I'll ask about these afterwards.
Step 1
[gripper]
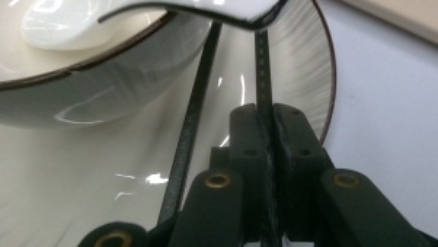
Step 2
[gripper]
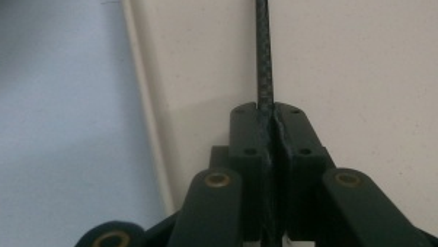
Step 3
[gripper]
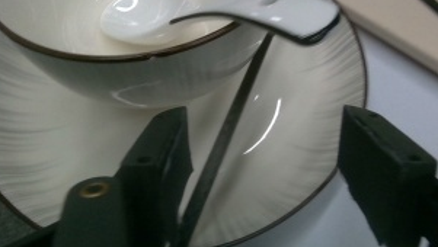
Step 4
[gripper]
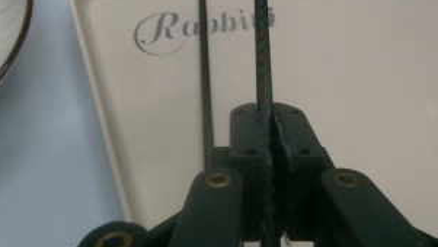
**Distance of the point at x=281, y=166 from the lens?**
7.9 cm

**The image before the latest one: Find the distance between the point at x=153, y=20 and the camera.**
16.3 cm

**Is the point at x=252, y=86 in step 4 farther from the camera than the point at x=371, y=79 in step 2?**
yep

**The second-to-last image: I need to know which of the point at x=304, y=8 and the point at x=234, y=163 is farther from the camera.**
the point at x=234, y=163

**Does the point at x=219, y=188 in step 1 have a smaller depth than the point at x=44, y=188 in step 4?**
yep

